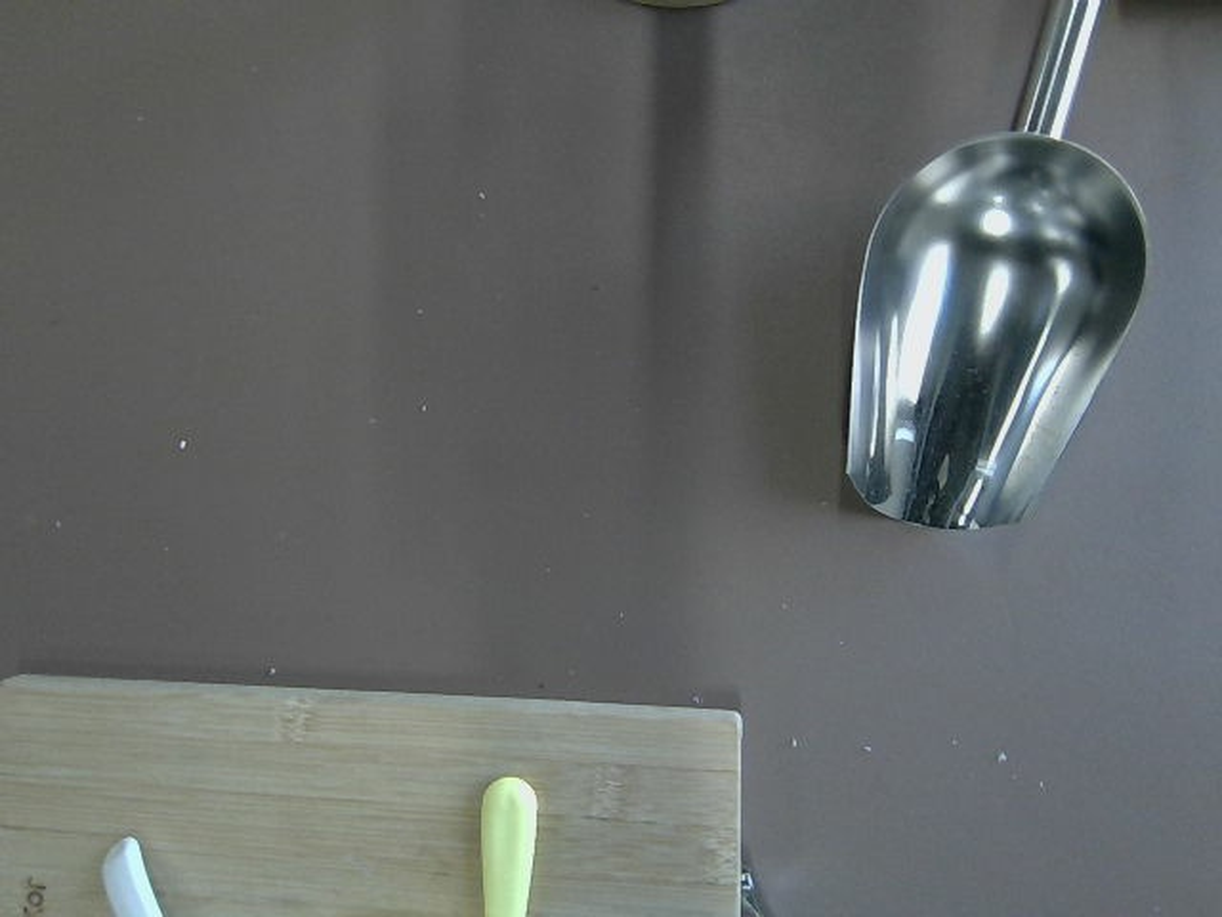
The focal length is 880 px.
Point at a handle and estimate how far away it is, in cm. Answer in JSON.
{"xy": [1058, 62], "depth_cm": 30.6}
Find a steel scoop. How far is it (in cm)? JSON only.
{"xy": [1003, 276], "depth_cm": 32.6}
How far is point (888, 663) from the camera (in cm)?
35.3
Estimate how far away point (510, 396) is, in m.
0.378
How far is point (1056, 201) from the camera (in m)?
0.316
